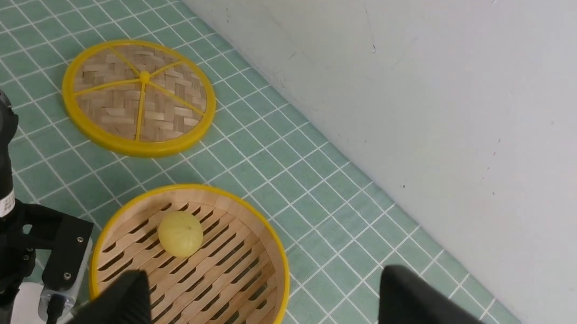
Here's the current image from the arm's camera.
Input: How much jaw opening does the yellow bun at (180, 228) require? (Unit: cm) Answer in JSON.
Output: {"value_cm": 5.2}
